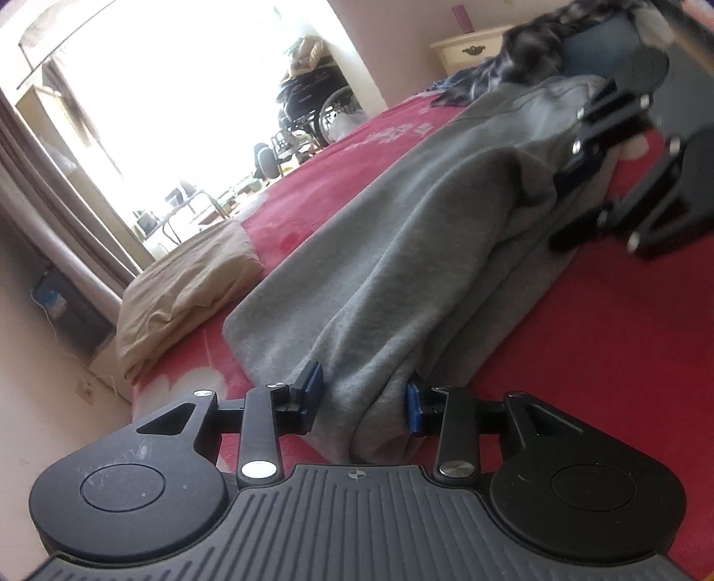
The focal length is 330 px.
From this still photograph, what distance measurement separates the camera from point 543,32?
346 millimetres

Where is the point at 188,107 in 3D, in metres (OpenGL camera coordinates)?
(-1.484, 1.612, -2.309)

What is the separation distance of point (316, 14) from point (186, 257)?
178.4cm

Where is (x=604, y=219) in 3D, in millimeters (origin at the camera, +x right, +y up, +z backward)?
(131, 40, -143)

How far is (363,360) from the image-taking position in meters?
0.145

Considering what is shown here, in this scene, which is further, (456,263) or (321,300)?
(321,300)

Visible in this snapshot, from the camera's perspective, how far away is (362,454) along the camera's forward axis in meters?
0.132

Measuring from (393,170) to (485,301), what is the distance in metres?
0.220

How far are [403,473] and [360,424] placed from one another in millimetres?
70

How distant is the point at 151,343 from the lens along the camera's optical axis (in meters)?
0.344

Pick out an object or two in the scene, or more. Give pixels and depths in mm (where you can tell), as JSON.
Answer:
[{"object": "folded beige cloth", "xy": [187, 277], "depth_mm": 401}, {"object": "cream nightstand", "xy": [468, 49], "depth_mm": 1288}, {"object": "red bedspread", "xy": [602, 335], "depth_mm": 145}, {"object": "grey sweat garment", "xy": [401, 214]}]

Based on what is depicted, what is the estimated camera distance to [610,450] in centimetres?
5.4

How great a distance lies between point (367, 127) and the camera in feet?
2.173

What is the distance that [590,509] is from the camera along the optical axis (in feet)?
0.139

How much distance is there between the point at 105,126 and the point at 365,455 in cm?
280.3

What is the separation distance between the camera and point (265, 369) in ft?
0.762

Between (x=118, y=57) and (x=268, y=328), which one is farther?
(x=118, y=57)

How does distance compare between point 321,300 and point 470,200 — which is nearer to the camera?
point 470,200
